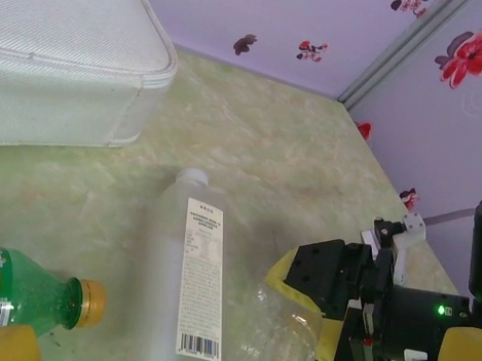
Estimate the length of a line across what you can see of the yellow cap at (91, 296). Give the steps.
Actual size ~ 2.7 cm
Endpoints: (90, 325), (93, 281)
Apparent size = sqrt((93 - 90)**2 + (325 - 281)**2) = 44 px
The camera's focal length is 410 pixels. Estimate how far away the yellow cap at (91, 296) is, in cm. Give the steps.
Depth = focal length * actual size / apparent size = 410 * 2.7 / 44 = 25.2 cm
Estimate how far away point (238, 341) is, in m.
0.343
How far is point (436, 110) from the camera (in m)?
0.738
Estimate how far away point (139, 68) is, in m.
0.327
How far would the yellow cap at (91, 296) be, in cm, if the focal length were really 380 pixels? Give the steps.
Depth = focal length * actual size / apparent size = 380 * 2.7 / 44 = 23.3 cm
